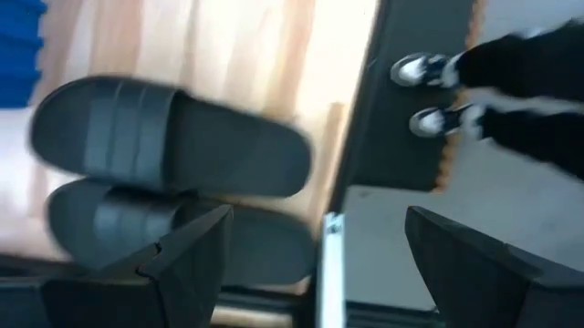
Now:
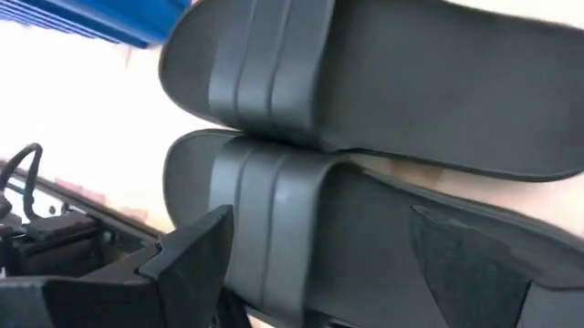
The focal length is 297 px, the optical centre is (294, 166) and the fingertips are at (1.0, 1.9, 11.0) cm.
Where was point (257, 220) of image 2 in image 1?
[134, 245]
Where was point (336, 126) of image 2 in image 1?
[178, 177]
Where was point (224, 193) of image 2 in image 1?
[108, 231]
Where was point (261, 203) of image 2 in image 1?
[136, 234]
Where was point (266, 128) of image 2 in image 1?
[128, 184]
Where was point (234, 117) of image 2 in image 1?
[106, 179]
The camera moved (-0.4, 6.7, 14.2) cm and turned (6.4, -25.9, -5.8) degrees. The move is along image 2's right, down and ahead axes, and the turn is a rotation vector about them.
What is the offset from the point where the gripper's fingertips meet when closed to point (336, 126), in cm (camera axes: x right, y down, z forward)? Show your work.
Same point in image 1: (178, 177)
Lens distortion: small
With the camera's turn undone = (178, 177) rotated by (-6.4, 25.9, 5.8) degrees = (315, 205)
Parallax in y = 205 - 126 = 79 px
Pixels from centre = 205 - 166 = 39 px
Depth = (focal length * move down - pixels from centre * move ahead) / parallax = (297 * 6.7 - 39 * 14.2) / 79 = (1989.9 - 553.8) / 79 = 1436.1 / 79 = 18.2 cm
Right of the camera = (x - centre x) * depth / focal length = (336 - 294) * 18.2 / 297 = 2.6 cm
Down from the camera = (y - centre y) * depth / focal length = (126 - 166) * 18.2 / 297 = -2.5 cm
Offset = (right, down, depth) - fingertips = (2.6, -2.5, 18.2) - (1.0, 1.9, 11.0) = (1.6, -4.4, 7.2) cm
If I closed now, would that point be between the fingertips? no
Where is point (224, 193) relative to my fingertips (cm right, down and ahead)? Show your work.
Same point in image 1: (108, 231)
Lens distortion: small
With the camera's turn undone = (108, 231) rotated by (-6.4, 25.9, 5.8) degrees = (253, 244)
Parallax in y = 244 - 193 = 51 px
Pixels from centre = 244 - 166 = 78 px
Depth = (focal length * move down - pixels from centre * move ahead) / parallax = (297 * 6.7 - 78 * 14.2) / 51 = (1989.9 - 1107.6) / 51 = 882.3 / 51 = 17.3 cm
Right of the camera = (x - centre x) * depth / focal length = (224 - 294) * 17.3 / 297 = -4.1 cm
Down from the camera = (y - centre y) * depth / focal length = (193 - 166) * 17.3 / 297 = 1.6 cm
Offset = (right, down, depth) - fingertips = (-4.1, 1.6, 17.3) - (1.0, 1.9, 11.0) = (-5.1, -0.3, 6.3) cm
If I closed now, would that point be between the fingertips? no
